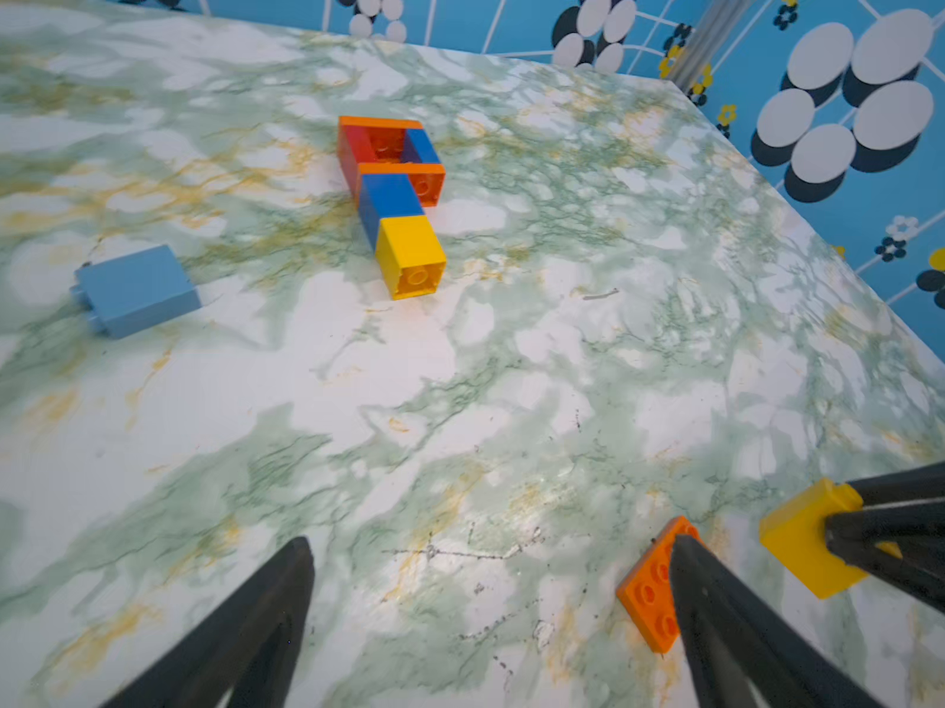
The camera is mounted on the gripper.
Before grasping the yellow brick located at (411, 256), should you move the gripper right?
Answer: Nope
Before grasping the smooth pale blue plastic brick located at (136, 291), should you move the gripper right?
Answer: Nope
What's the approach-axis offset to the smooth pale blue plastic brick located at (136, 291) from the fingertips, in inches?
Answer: I'd say 4.8 in.
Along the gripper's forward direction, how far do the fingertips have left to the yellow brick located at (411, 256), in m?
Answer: Looks like 0.178 m.
